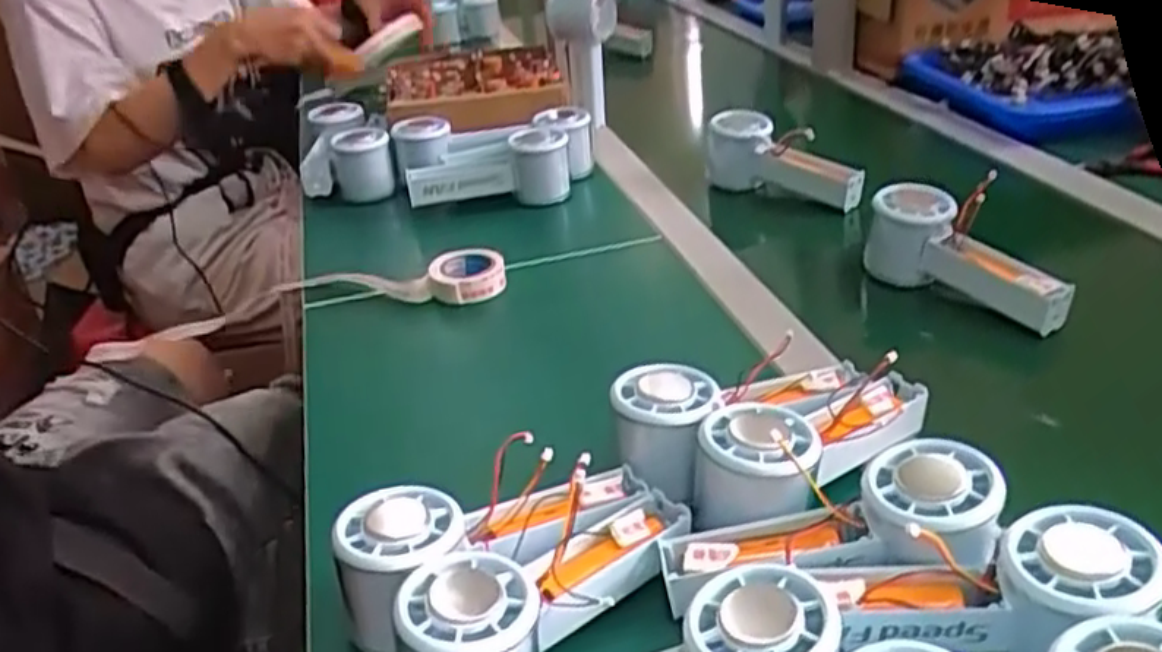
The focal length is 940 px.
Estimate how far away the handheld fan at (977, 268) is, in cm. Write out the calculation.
Opposite edges: (871, 222), (1074, 291)
Physical size ≈ 14.9 cm
Size in pixels = √((1074 − 871)² + (291 − 222)²) = 214 px
Distance = focal length × physical size / size in pixels = 940 × 14.9 / 214 = 65.4 cm
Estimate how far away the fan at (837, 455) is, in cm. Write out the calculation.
Opposite edges: (694, 470), (926, 415)
Physical size ≈ 12.0 cm
Size in pixels = √((926 − 694)² + (470 − 415)²) = 238 px
Distance = focal length × physical size / size in pixels = 940 × 12.0 / 238 = 47.4 cm
